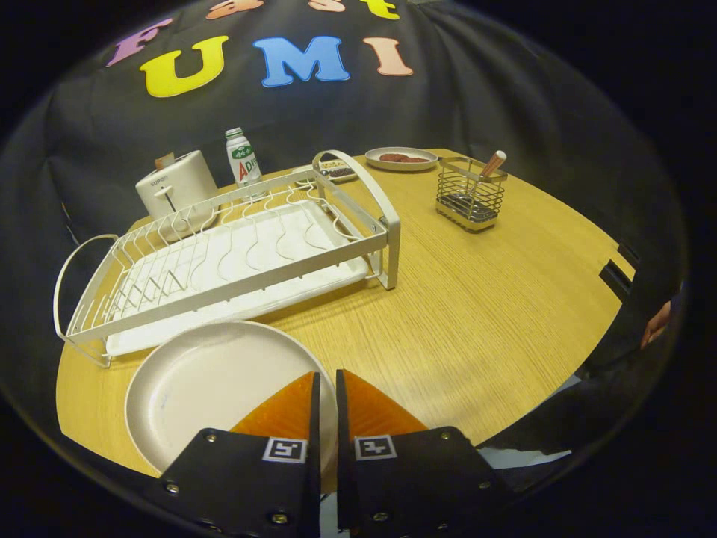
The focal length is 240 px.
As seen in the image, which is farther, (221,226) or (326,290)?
(221,226)

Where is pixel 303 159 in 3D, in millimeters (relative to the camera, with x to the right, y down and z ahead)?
(-189, -466, 803)

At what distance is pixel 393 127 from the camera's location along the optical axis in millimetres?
830

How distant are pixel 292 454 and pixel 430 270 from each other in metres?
0.27

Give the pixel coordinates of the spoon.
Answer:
(488, 166)

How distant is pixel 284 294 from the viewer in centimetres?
26.0

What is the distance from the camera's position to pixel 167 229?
0.34 metres

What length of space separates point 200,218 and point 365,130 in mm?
752

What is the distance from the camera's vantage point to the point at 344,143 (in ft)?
2.69

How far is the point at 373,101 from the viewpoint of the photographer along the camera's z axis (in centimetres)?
73.5

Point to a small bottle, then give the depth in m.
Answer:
(242,158), 0.397 m

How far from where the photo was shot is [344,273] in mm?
280

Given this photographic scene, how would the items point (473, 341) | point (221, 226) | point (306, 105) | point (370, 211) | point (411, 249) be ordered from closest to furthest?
point (473, 341) → point (411, 249) → point (221, 226) → point (370, 211) → point (306, 105)

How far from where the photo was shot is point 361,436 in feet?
0.24

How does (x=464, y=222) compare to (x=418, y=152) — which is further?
(x=418, y=152)

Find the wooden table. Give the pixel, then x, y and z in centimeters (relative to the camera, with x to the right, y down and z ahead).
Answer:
(479, 321), at (12.5, 5.9, 22.2)

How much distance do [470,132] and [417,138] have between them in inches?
11.86

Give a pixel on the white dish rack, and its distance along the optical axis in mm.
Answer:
[233, 258], 313 mm

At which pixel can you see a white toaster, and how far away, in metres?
(175, 190), 0.316 metres

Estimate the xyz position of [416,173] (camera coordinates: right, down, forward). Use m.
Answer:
(0.171, -0.310, 0.637)

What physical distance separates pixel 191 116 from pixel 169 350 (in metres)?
0.83

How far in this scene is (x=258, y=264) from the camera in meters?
0.30

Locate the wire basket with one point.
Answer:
(470,196)
